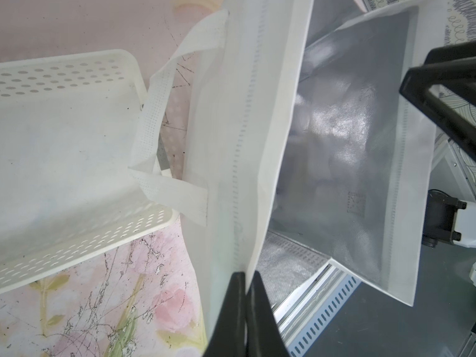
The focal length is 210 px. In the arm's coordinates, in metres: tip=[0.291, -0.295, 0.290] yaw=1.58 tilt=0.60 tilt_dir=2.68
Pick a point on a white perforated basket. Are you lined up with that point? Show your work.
White perforated basket: at (48, 202)
Spot straight below the gripper: (196, 206)
Error right in the picture ≈ -0.206 m
Error up in the picture ≈ 0.015 m
Picture right, in the arm's axes = (cos(yaw), sin(yaw)) = (cos(1.58), sin(1.58)) = (-0.009, 1.000)
Picture up, in the arm's axes = (-sin(yaw), cos(yaw)) = (-1.000, -0.009)
Move = error right × picture right + error up × picture up = -0.206 × (-0.009, 1.000) + 0.015 × (-1.000, -0.009) = (-0.013, -0.206) m
Goal = tip + move = (0.291, -0.295) + (-0.013, -0.206) = (0.278, -0.501) m
Distance to move = √((-0.013)² + (-0.206)²) = 0.206 m
Lined up (within 0.02 m)? 0.206 ≥ 0.02, so no
